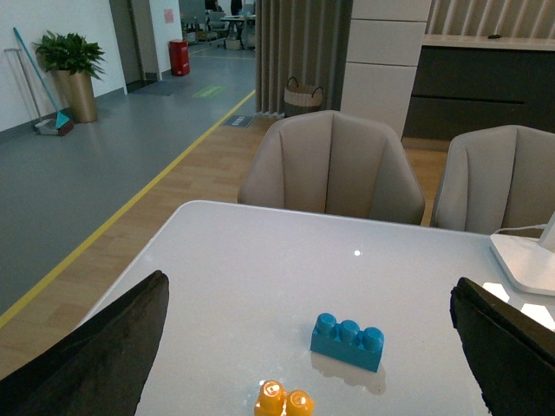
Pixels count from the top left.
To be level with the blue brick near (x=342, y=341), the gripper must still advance 231 millimetres.
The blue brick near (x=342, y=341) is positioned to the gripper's right.
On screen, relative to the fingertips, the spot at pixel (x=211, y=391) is lower.
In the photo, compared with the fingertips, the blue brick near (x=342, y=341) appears lower.
